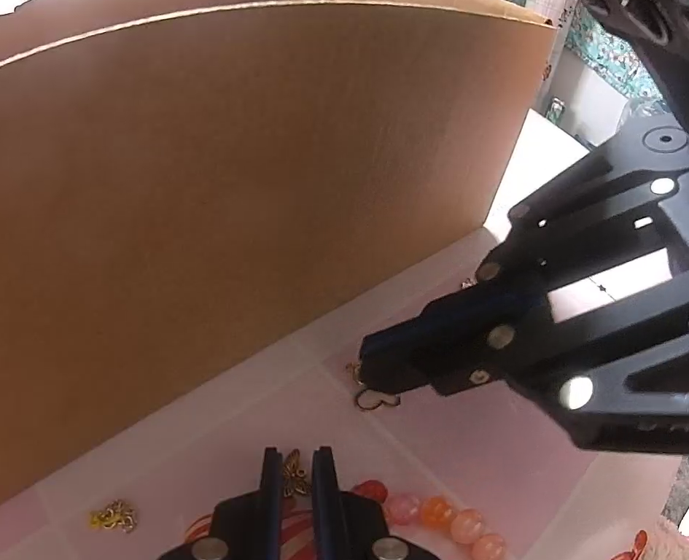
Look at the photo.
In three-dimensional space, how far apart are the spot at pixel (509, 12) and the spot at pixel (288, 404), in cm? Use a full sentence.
The distance from the spot at pixel (509, 12) to the spot at pixel (288, 404) is 17.1 cm.
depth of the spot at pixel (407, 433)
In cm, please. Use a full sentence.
The distance between the lens and the spot at pixel (407, 433) is 13.0 cm.
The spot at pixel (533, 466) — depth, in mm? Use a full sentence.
From the viewpoint of this photo, the spot at pixel (533, 466) is 127 mm away.
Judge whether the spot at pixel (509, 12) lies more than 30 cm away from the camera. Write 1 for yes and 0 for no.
0
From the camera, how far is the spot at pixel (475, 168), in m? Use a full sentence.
From the lens, the spot at pixel (475, 168) is about 0.170 m away.
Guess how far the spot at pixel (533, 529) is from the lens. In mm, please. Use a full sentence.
The z-distance from the camera to the spot at pixel (533, 529) is 111 mm.
